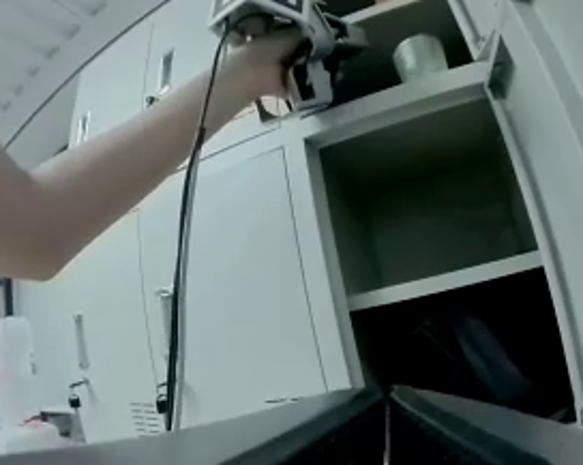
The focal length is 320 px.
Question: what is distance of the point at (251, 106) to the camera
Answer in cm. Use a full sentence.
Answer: From the viewpoint of this photo, the point at (251, 106) is 47.3 cm away.

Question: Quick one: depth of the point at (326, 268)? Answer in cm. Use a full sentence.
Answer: The point at (326, 268) is at a depth of 37.9 cm.

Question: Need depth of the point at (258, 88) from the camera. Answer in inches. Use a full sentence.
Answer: Seen from the camera, the point at (258, 88) lies at a depth of 12.4 in.

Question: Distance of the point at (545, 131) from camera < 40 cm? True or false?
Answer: True.

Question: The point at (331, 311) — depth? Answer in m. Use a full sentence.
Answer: The range from the camera to the point at (331, 311) is 0.367 m.

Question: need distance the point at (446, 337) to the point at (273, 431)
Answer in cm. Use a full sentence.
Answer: The Euclidean distance from the point at (446, 337) to the point at (273, 431) measures 33.0 cm.

